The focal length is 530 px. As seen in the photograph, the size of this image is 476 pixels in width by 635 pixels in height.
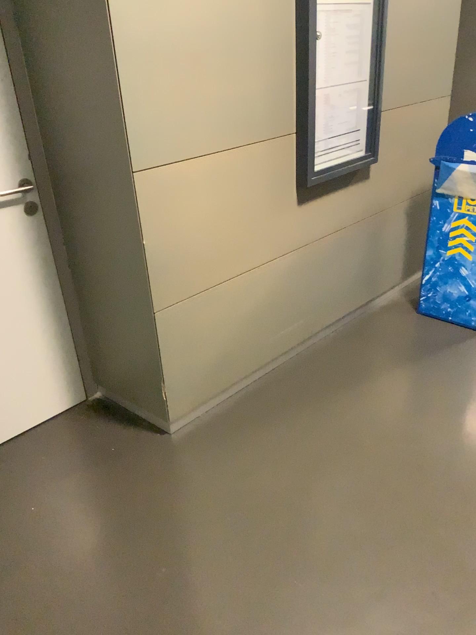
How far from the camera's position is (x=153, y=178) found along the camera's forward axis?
1.75 meters

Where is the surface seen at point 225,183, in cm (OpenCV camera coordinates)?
(-4, -48, 200)

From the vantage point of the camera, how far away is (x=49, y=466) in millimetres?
2064

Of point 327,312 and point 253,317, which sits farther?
point 327,312

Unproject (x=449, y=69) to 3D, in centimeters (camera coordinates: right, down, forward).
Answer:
(116, -132, 290)

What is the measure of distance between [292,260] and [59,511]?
4.59 ft

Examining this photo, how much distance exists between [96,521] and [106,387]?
704mm

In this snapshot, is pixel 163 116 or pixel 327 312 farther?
pixel 327 312

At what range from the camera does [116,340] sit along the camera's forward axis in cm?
215

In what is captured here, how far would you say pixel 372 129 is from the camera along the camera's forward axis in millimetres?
2514

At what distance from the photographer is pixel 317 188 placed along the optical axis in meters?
2.35

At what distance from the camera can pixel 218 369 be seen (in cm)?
230

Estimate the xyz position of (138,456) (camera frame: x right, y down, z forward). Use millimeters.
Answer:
(-388, 576, 2094)

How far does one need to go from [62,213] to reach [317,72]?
117 cm

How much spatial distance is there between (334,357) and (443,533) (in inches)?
42.6

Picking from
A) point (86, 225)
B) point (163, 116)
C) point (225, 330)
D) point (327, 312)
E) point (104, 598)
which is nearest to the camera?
point (104, 598)

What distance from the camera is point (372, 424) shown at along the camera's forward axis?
219 cm

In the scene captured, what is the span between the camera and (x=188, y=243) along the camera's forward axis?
76.7 inches

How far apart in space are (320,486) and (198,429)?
580 mm

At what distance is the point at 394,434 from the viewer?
2.12m

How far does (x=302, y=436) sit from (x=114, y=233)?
109 cm

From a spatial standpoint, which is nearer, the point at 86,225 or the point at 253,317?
the point at 86,225

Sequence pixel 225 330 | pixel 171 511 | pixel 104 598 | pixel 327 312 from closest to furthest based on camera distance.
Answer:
pixel 104 598 → pixel 171 511 → pixel 225 330 → pixel 327 312
